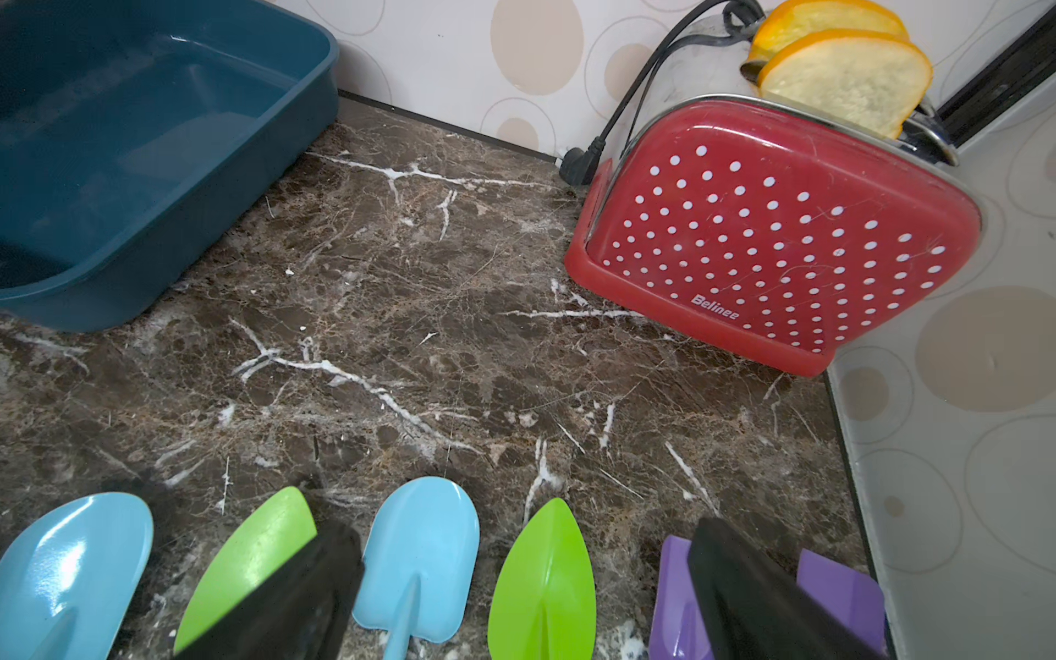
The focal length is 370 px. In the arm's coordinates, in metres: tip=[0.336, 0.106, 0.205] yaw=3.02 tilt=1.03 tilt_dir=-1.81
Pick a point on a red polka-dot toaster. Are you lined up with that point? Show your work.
Red polka-dot toaster: at (764, 227)
Where the gripper would land if it went straight down: (476, 559)
Error right in the picture ≈ 0.183 m
Error up in the picture ≈ 0.191 m
Picture right, in the arm's axes = (cos(yaw), sin(yaw)) = (cos(3.02), sin(3.02)) = (-0.993, 0.121)
Picture up, in the arm's axes = (-sin(yaw), cos(yaw)) = (-0.121, -0.993)
Move = error right · picture right + error up · picture up = 0.183 · (-0.993, 0.121) + 0.191 · (-0.121, -0.993) = (-0.205, -0.168) m
New position = tip + move = (0.336, 0.106) + (-0.205, -0.168) = (0.131, -0.062) m
Distance to move = √((-0.205)² + (-0.168)²) = 0.265 m
Lined up (within 0.02 m)? 0.265 ≥ 0.02, so no
